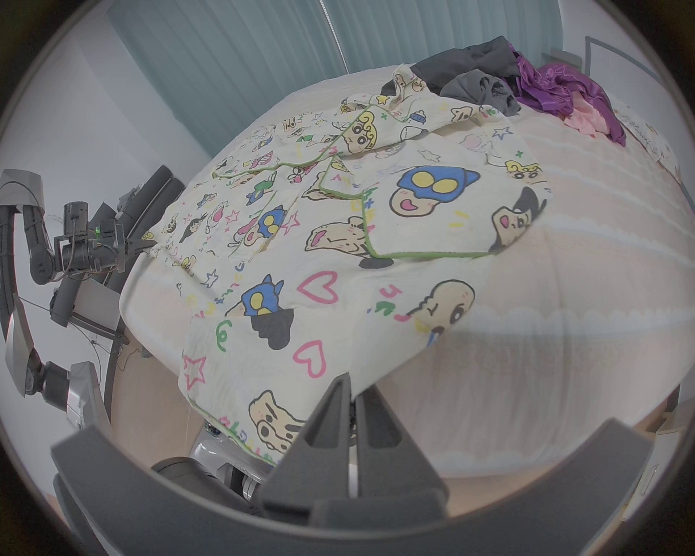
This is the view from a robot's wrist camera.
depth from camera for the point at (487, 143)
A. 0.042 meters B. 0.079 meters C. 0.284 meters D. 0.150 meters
D
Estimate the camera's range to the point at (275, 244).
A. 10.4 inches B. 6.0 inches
B
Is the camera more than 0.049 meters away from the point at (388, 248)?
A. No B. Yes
B
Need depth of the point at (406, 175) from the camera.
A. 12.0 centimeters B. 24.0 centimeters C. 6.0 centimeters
A
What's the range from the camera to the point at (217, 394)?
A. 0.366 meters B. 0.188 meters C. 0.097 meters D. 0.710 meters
C
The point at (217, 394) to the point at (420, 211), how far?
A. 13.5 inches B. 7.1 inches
B
